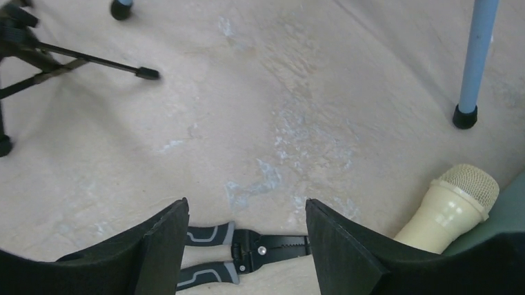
1. Looking at the image, is the black mic tripod at pixel (3, 38) situated on the gripper's left or right?
a) left
b) right
a
2. What is the forward (approach-axis) distance from the jaw tips to the black mic tripod at pixel (3, 38)?
a) 8.5 in
b) 4.9 in
b
3. Determine the axial distance between the fingertips and the cream microphone at pixel (460, 198).
a) 1.1 in
b) 2.4 in
c) 0.5 in
b
4. gripper to the cream microphone at pixel (460, 198): go left or go right?
a) right
b) left
a
